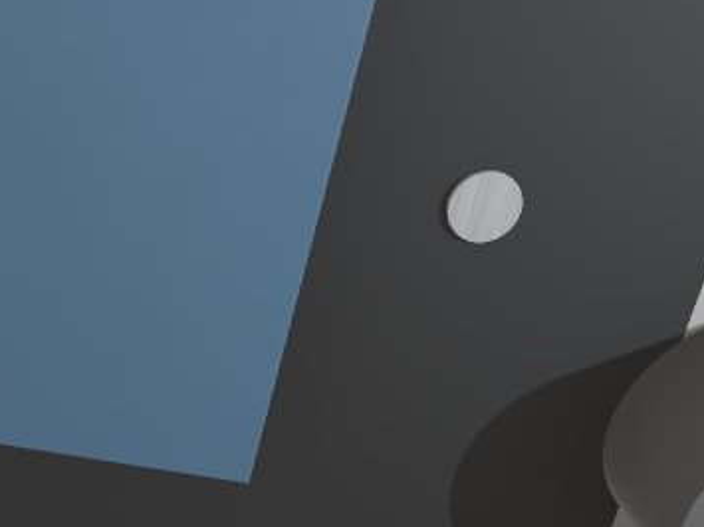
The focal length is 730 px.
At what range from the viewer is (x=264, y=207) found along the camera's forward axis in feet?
0.62

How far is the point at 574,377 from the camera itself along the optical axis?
0.851 feet

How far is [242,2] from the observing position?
171 mm

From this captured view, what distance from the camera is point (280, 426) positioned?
9.85 inches

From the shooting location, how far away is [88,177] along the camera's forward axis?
179mm

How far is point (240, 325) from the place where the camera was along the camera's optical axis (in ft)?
0.66

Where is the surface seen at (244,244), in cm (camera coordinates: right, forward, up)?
(-3.0, 19.3, 0.5)

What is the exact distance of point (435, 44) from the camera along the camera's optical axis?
21.1cm

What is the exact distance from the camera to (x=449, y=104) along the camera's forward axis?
21.7 cm

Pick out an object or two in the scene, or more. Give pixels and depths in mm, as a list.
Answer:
- box (129, 139): 177 mm
- coin (484, 207): 229 mm
